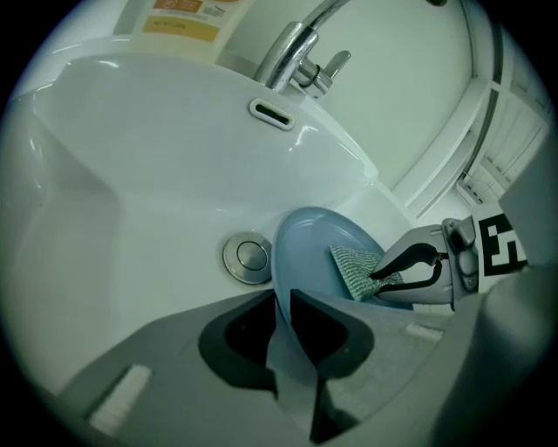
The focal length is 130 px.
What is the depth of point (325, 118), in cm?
21.7
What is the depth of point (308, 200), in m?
0.216
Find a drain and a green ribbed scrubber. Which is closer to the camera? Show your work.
Drain: at (247, 253), depth ~ 13.5 cm
Green ribbed scrubber: at (355, 265), depth ~ 15.8 cm
Depths: 13.5 < 15.8
Closer to the camera: drain
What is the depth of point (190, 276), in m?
0.092
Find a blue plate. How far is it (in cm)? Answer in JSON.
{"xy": [302, 263], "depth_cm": 14.7}
